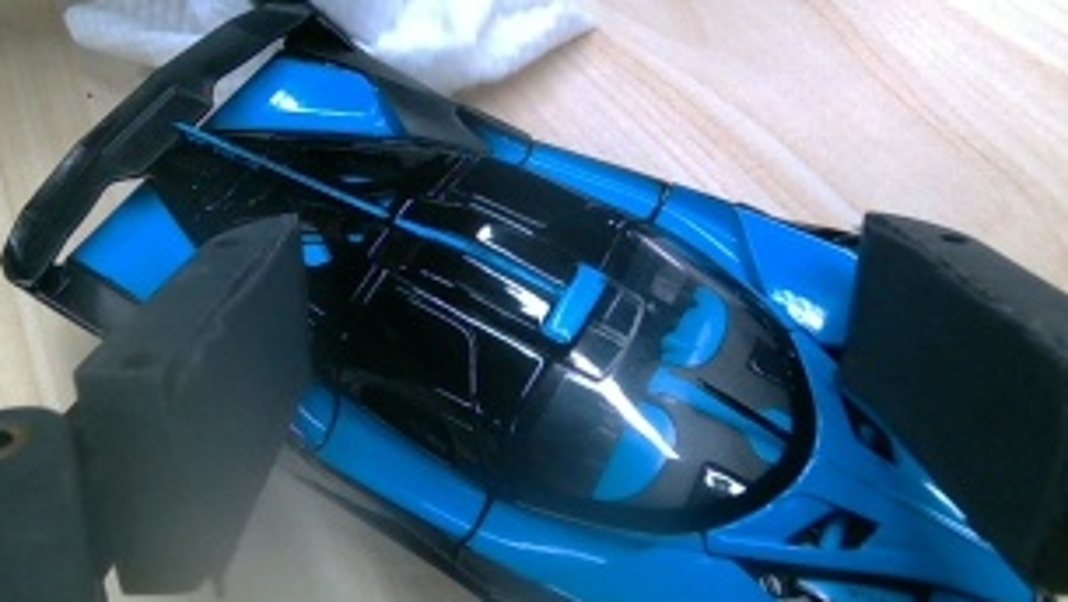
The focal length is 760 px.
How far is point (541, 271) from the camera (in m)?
0.10
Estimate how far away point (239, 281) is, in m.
0.07
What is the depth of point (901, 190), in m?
0.14
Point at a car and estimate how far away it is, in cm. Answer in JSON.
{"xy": [576, 411], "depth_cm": 9.5}
